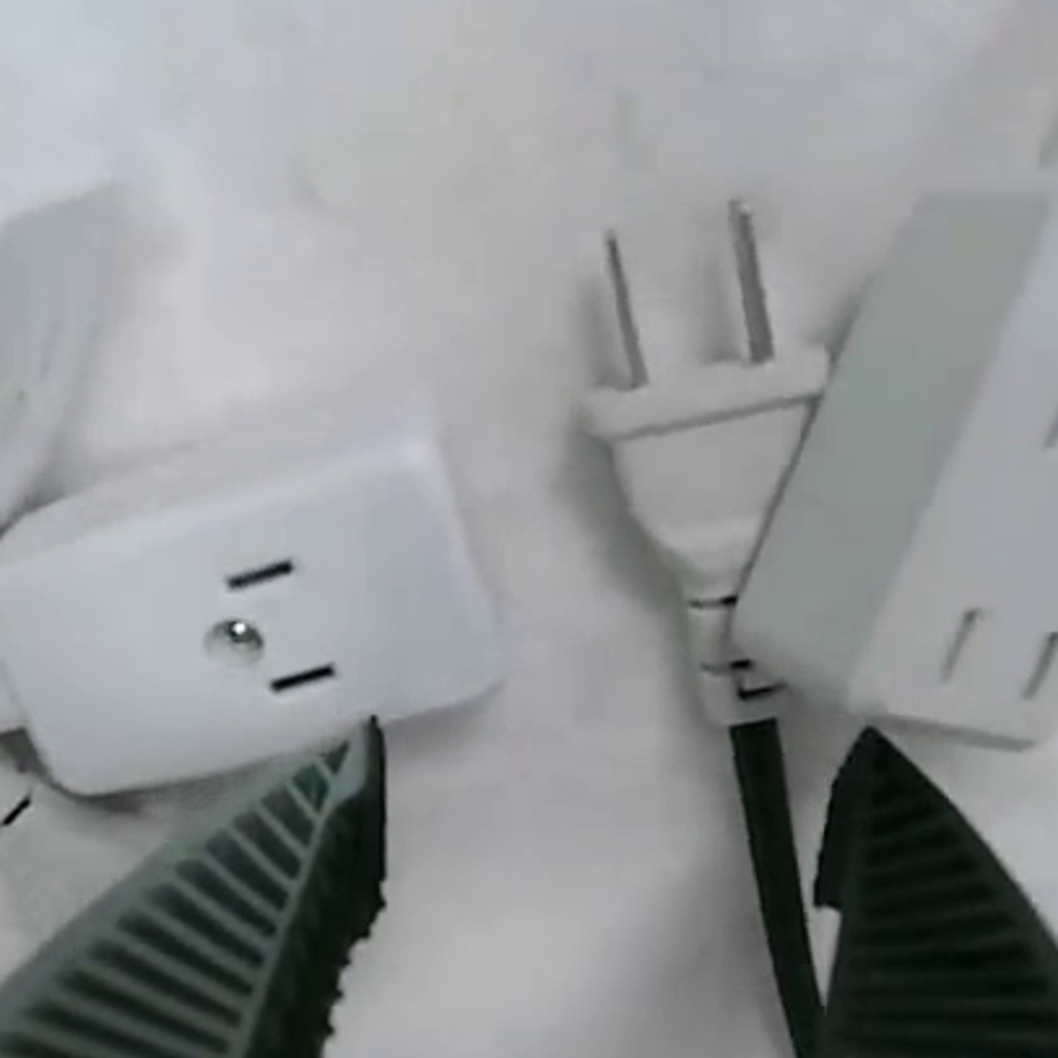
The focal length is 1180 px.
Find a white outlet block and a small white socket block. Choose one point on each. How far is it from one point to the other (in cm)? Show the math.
White outlet block: at (1035, 354), depth ~ 9.9 cm
Small white socket block: at (274, 588), depth ~ 11.5 cm
Difference across the image ~ 6.9 cm
Depth difference = 11.5 - 9.9 = 1.6 cm
Total distance = sqrt(difference across the image**2 + depth difference**2) = sqrt(6.9**2 + 1.6**2) = 7.1 cm
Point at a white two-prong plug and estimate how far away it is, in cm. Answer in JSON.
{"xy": [700, 432], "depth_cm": 11.1}
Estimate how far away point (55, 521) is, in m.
0.12
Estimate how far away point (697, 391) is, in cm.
10.9
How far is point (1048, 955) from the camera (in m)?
0.09
